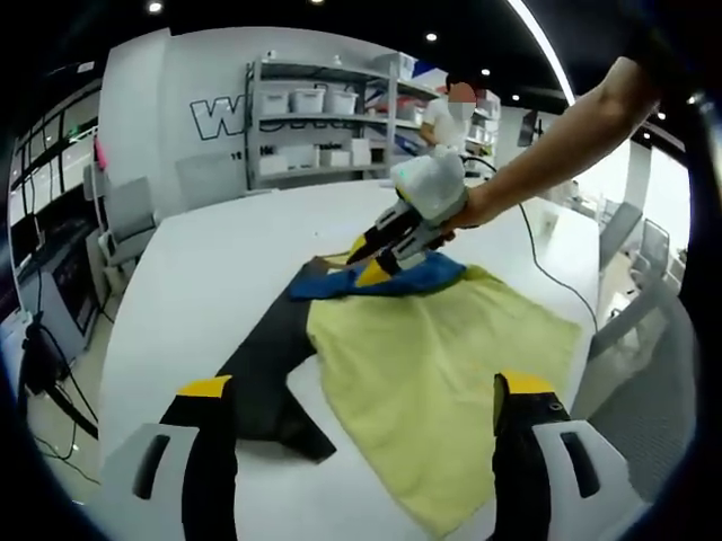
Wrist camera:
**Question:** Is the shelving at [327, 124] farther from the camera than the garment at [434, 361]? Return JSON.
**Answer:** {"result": true}

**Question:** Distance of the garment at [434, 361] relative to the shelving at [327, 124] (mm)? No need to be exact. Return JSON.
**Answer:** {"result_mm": 3014}

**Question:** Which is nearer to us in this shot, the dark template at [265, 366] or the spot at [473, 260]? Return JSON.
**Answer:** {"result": "dark template at [265, 366]"}

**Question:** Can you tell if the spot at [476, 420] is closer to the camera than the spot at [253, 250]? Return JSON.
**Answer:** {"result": true}

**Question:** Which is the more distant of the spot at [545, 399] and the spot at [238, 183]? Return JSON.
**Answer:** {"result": "spot at [238, 183]"}

